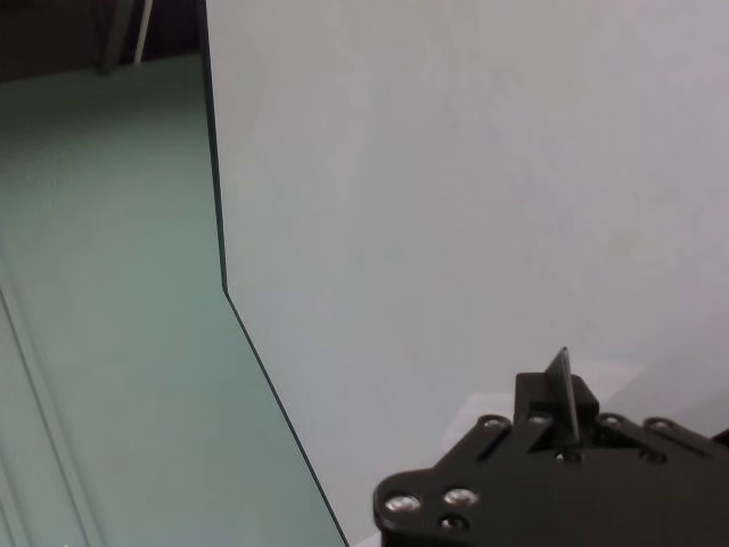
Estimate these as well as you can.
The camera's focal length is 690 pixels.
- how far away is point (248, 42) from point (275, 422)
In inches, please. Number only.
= 48.2
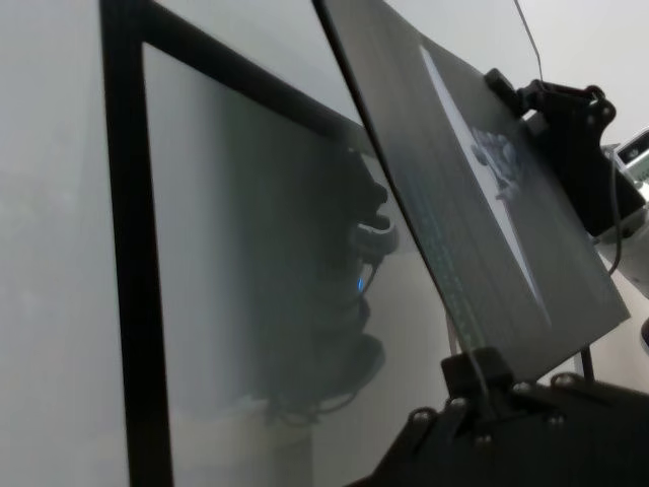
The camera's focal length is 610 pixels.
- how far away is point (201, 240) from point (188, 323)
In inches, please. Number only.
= 1.4
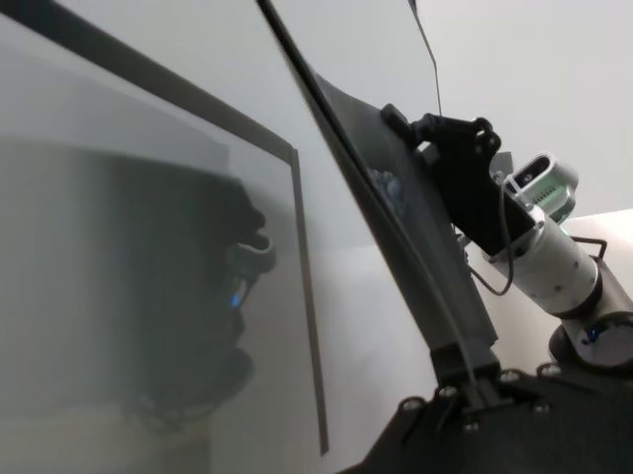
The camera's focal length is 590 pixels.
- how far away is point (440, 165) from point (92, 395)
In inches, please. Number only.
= 13.5
